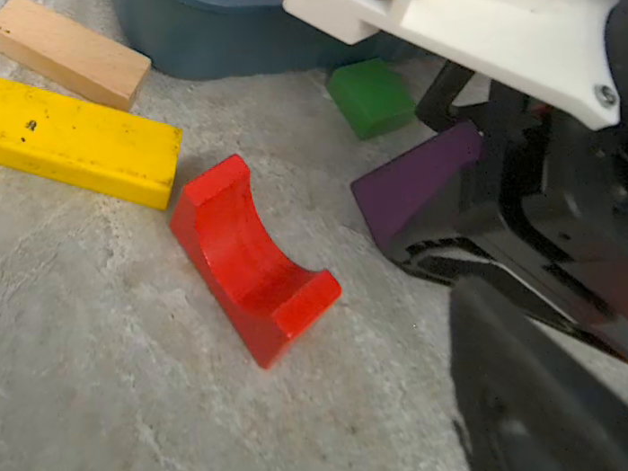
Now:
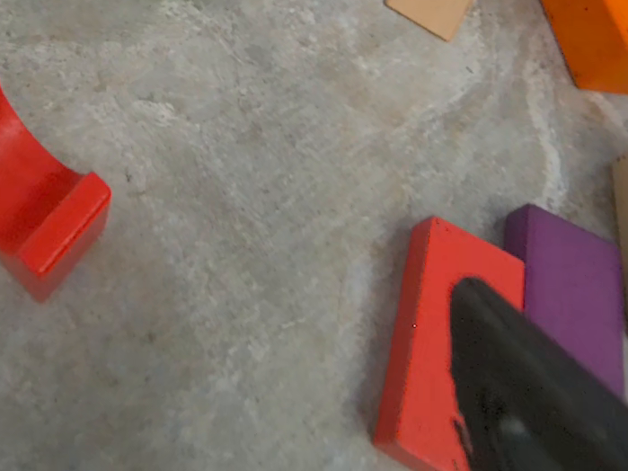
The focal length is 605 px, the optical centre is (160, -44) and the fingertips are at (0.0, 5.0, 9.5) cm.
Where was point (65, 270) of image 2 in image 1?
[288, 349]
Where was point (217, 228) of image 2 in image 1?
[409, 355]
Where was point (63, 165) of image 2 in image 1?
[292, 261]
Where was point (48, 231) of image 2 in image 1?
[290, 311]
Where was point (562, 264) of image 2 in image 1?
out of view
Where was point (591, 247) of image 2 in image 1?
out of view
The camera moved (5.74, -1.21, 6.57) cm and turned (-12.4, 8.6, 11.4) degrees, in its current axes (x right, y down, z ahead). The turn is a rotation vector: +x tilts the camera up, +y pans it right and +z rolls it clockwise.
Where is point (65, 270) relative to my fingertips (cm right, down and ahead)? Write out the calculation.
In image 1: (288, 349)
Lens distortion: small
With the camera's turn undone = (288, 349) rotated by (12.4, -8.6, -11.4) degrees = (241, 157)
Parallax in x = 241 - 65 = 176 px
Pixels from centre = 241 - 160 = 81 px
Depth = (focal length * move right - pixels from centre * move ahead) / parallax = (605 * 5.74 - 81 * 6.57) / 176 = (3472.7 - 532.17) / 176 = 2940.53 / 176 = 16.7 cm
Right of the camera ~ -2.6 cm
Down from the camera ~ 8.1 cm
From the fingertips = (right, down, depth) - fingertips = (-2.6, 8.1, 16.7) - (0.0, 5.0, 9.5) = (-2.6, 3.1, 7.2) cm
Would the fingertips close on that exact spot? no
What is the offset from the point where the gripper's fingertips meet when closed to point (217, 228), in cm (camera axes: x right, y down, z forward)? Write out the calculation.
In image 1: (409, 355)
Lens distortion: small
With the camera's turn undone = (409, 355) rotated by (12.4, -8.6, -11.4) degrees = (341, 136)
Parallax in x = 341 - 217 = 124 px
Pixels from centre = 341 - 160 = 181 px
Depth = (focal length * move right - pixels from centre * move ahead) / parallax = (605 * 5.74 - 181 * 6.57) / 124 = (3472.7 - 1189.17) / 124 = 2283.53 / 124 = 18.4 cm
Right of the camera ~ 1.8 cm
Down from the camera ~ 7.8 cm
From the fingertips = (right, down, depth) - fingertips = (1.8, 7.8, 18.4) - (0.0, 5.0, 9.5) = (1.8, 2.8, 8.9) cm
Would the fingertips close on that exact spot? no
